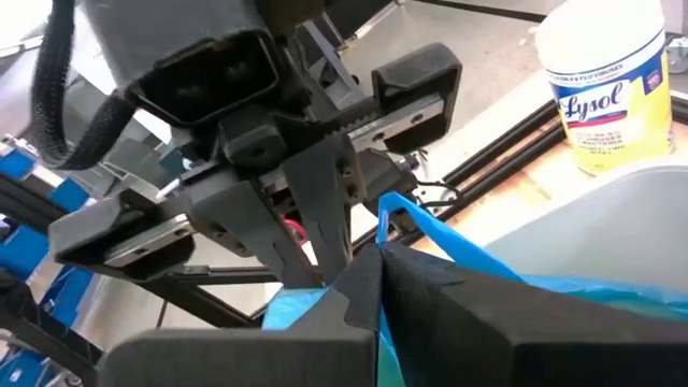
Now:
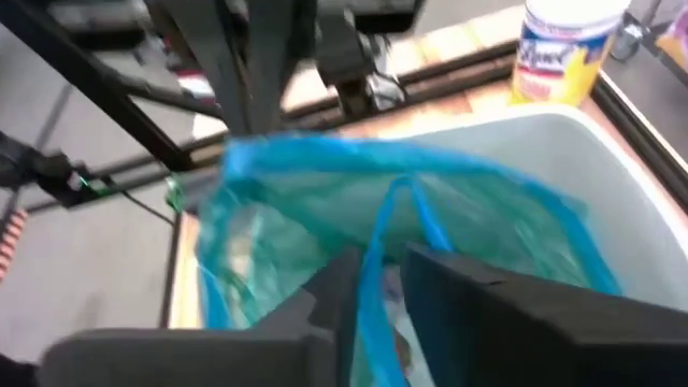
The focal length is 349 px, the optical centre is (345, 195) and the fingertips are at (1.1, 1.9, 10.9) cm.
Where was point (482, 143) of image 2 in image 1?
[563, 235]
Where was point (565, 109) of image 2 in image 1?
[656, 159]
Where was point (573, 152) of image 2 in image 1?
out of view
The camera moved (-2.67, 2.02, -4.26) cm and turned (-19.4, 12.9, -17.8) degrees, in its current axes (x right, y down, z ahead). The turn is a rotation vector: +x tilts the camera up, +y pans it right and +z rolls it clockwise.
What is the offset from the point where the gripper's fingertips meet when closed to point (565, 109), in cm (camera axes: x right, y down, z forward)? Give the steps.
Match in image 1: (656, 159)
Lens distortion: small, but the shift is too small to rely on once the turn is undone
Depth ≈ 21.2 cm
Right of the camera ≈ 13.5 cm
Down from the camera ≈ -5.3 cm
From the fingertips = (right, down, depth) - fingertips = (13.5, -5.3, 21.2) - (1.1, 1.9, 10.9) = (12.4, -7.2, 10.3) cm
Between the fingers? no
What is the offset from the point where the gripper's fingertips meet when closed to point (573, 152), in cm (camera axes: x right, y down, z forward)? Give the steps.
Match in image 1: out of view, so can't triangulate
Depth ≈ 21.9 cm
Right of the camera ≈ 14.5 cm
Down from the camera ≈ -2.8 cm
From the fingertips = (right, down, depth) - fingertips = (14.5, -2.8, 21.9) - (1.1, 1.9, 10.9) = (13.4, -4.7, 11.0) cm
Between the fingers? no
